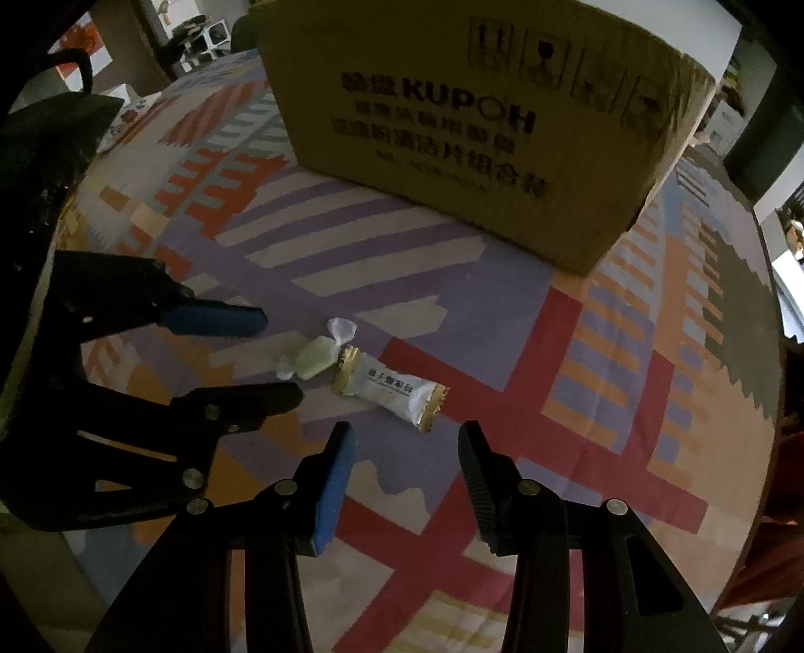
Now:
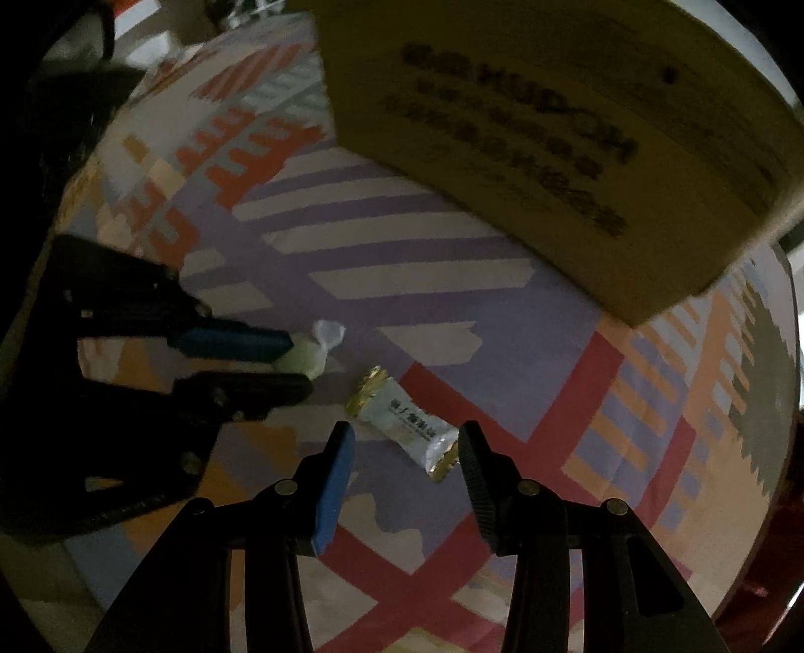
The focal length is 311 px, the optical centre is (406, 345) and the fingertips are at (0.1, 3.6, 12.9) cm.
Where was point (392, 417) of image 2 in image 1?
[372, 384]
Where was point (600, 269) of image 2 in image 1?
[539, 230]
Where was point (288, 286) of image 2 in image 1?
[275, 293]
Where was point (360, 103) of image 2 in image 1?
[313, 129]
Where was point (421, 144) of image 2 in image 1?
[369, 155]
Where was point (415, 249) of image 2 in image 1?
[380, 244]
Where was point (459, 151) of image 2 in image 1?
[401, 155]
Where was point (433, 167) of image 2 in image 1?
[384, 173]
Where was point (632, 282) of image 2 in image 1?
[569, 233]
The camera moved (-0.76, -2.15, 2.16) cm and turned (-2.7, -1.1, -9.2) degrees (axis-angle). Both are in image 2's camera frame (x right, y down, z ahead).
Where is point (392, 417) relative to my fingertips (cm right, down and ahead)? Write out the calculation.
Match in image 1: (372, 384)
Lens distortion: small
With the camera's turn undone = (372, 384) rotated by (2.7, 1.1, 9.2) degrees = (374, 364)
Parallax in y = 364 - 417 = -53 px
Pixels from centre = 364 - 345 = 19 px
Depth = (focal length * move down - pixels from centre * move ahead) / parallax = (311 * (-2.15) - 19 * 2.16) / (-53) = (-668.65 - 41.04) / (-53) = -709.69 / (-53) = 13.4 cm
Right of the camera = (x - centre x) * depth / focal length = (392 - 406) * 13.4 / 311 = -0.6 cm
Down from the camera = (y - centre y) * depth / focal length = (417 - 345) * 13.4 / 311 = 3.1 cm
From the fingertips = (right, down, depth) - fingertips = (-0.6, 3.1, 13.4) - (0.1, 3.6, 12.9) = (-0.7, -0.5, 0.5) cm
Between the fingers? maybe
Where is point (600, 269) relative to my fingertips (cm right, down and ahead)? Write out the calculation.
Match in image 1: (539, 230)
Lens distortion: too large to triangulate
Depth by eye ~ 12.8 cm
Right of the camera ~ 9.5 cm
Down from the camera ~ -3.7 cm
From the fingertips = (right, down, depth) - fingertips = (9.5, -3.7, 12.8) - (0.1, 3.6, 12.9) = (9.4, -7.3, -0.1) cm
Between the fingers? no
